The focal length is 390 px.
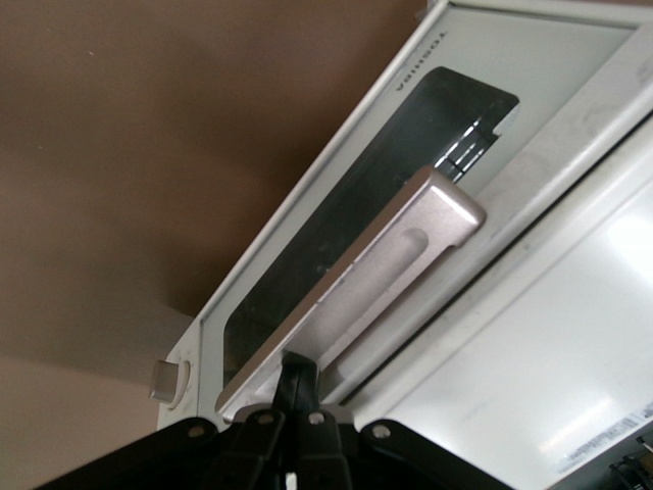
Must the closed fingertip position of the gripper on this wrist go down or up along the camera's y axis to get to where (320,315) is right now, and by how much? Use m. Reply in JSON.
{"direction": "up", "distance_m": 0.028}

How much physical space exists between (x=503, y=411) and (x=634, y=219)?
0.341ft

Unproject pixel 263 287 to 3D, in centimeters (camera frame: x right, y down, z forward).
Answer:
(-4.6, 2.9, 27.1)

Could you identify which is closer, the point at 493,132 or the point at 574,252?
the point at 574,252

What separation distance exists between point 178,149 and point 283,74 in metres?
0.092

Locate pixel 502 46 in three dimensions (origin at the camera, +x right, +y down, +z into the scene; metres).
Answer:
(0.081, -0.094, 0.184)

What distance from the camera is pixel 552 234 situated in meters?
0.125

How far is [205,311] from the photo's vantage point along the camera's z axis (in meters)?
0.326

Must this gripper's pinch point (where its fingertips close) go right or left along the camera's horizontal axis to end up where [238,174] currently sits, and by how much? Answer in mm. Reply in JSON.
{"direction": "left", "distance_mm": 62}

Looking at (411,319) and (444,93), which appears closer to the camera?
(411,319)

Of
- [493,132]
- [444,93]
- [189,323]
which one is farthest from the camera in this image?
[189,323]

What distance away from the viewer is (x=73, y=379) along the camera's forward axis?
14.90 inches

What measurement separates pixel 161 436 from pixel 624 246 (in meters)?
0.155

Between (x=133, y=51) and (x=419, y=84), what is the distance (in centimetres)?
17.5

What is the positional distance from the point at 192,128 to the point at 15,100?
0.102 m

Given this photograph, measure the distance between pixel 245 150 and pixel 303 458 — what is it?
0.811 ft

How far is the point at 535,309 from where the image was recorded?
5.58 inches

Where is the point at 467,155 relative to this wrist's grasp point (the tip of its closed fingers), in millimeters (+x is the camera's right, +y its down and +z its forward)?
(69, -92, 16)

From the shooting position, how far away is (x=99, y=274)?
320 mm

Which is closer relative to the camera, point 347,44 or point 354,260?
point 354,260

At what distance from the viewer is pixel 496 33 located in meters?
0.192

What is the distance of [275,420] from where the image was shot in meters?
0.107

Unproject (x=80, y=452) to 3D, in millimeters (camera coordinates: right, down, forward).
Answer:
(-286, 236, 444)

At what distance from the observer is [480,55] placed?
19.5 cm

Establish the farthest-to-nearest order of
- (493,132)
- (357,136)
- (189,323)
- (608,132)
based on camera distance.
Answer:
1. (189,323)
2. (357,136)
3. (493,132)
4. (608,132)

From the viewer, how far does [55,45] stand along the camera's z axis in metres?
0.227

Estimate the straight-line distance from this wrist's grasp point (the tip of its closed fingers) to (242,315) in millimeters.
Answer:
131
